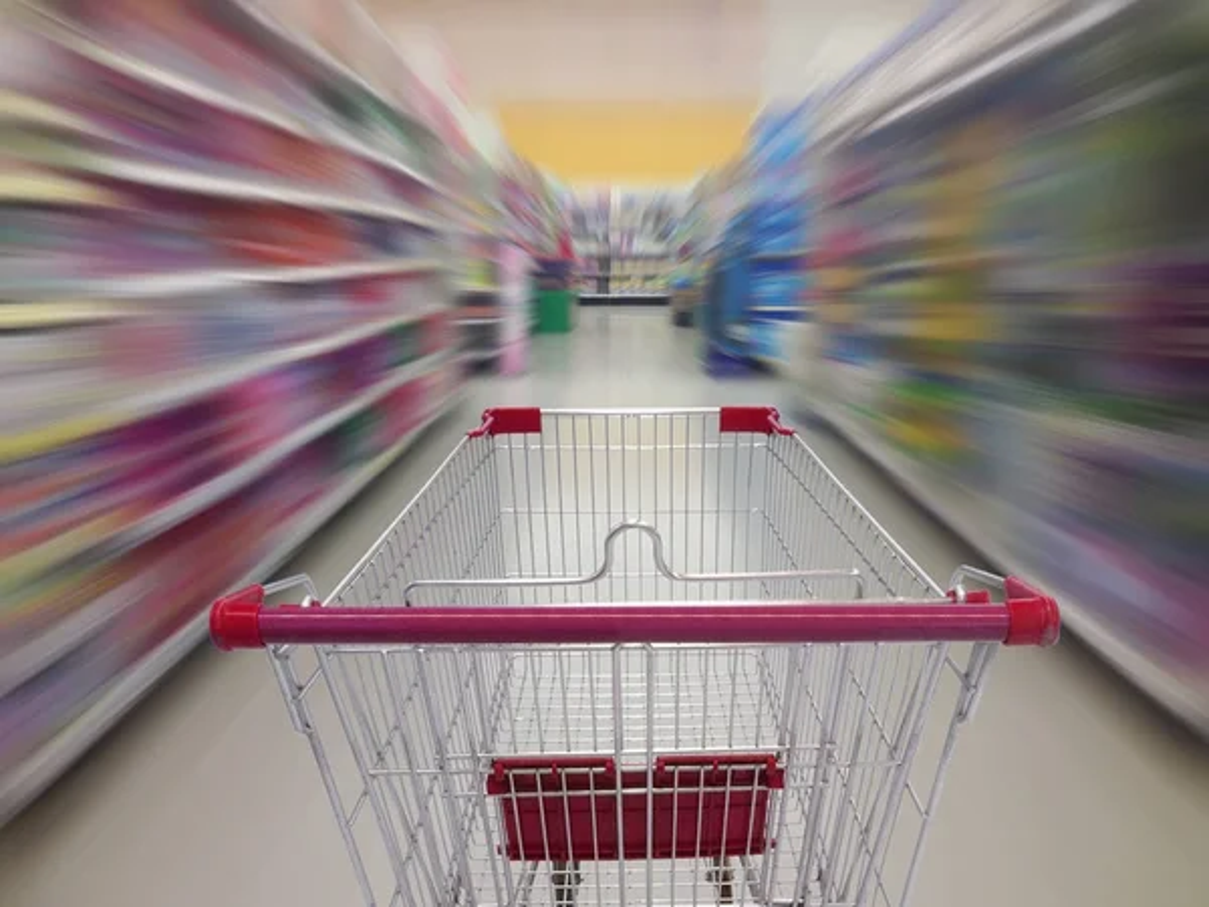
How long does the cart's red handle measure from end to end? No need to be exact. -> I'd say 0.56 m.
